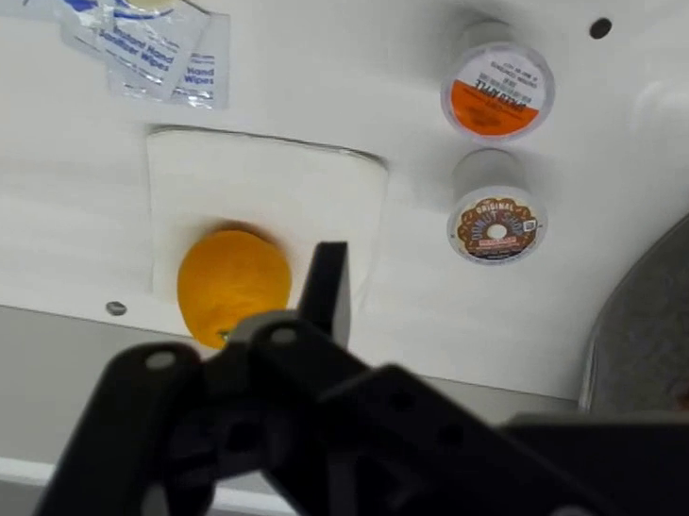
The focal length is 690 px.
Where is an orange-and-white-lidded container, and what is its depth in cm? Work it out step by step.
Pixel: (497, 94)
Edge pixels: (483, 142), (515, 41)
Apparent size = √((515 - 483)² + (142 - 41)²) = 106 px
Actual size ≈ 4.9 cm
Depth = focal length · actual size / apparent size = 690 · 4.9 / 106 = 31.9 cm
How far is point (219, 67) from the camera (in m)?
0.34
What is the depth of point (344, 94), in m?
0.35
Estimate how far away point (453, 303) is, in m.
0.44
